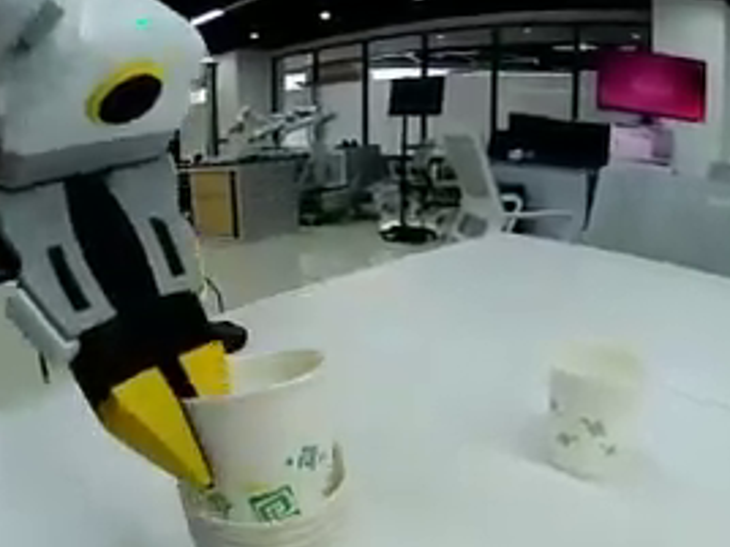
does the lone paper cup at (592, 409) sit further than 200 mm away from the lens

yes

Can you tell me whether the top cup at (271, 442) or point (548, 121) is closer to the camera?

the top cup at (271, 442)

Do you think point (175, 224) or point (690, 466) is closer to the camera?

point (175, 224)

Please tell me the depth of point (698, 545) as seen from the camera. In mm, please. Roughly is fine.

293 mm

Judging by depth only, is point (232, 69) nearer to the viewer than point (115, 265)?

no

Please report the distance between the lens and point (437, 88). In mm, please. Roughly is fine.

4550 mm

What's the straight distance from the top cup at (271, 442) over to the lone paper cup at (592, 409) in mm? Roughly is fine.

256 mm

